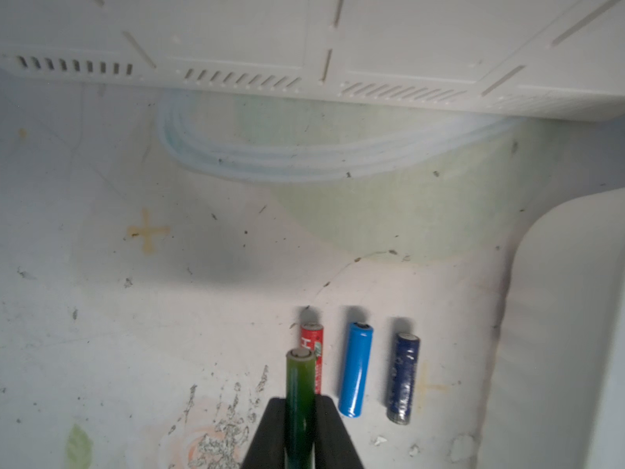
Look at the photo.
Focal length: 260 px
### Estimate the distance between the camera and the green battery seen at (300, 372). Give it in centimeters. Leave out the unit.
8.0

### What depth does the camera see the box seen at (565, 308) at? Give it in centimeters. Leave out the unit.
11.6

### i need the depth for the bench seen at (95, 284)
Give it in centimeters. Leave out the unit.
14.4

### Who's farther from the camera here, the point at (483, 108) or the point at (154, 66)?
point at (483, 108)

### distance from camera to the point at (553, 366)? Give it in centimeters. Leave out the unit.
11.8

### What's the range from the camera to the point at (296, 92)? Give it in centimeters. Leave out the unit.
14.1

